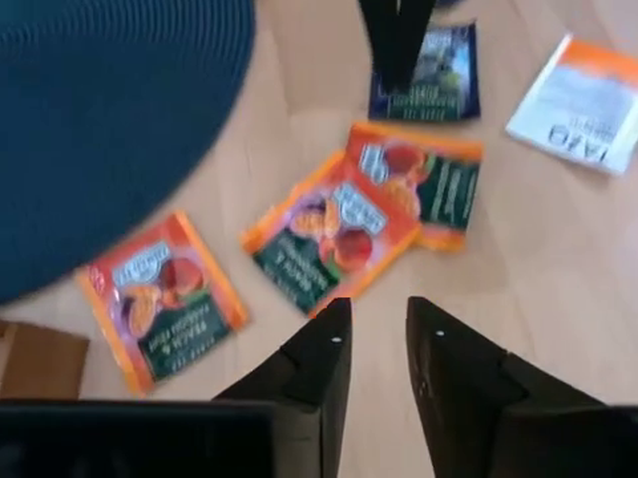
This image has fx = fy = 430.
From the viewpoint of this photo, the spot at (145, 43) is 29 cm away.
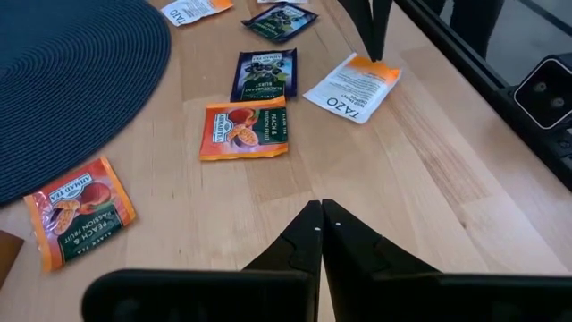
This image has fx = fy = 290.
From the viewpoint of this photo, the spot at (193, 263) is 20 cm away.
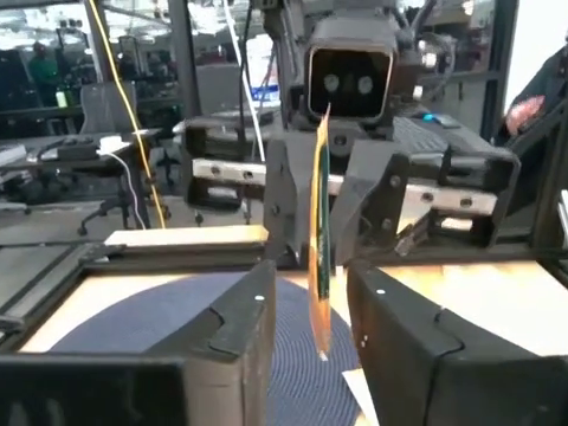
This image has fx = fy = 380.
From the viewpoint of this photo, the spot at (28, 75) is 351 cm away.
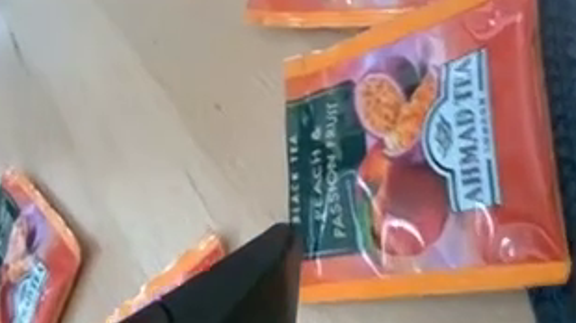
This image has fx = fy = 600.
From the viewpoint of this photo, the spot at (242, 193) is 18 cm away.
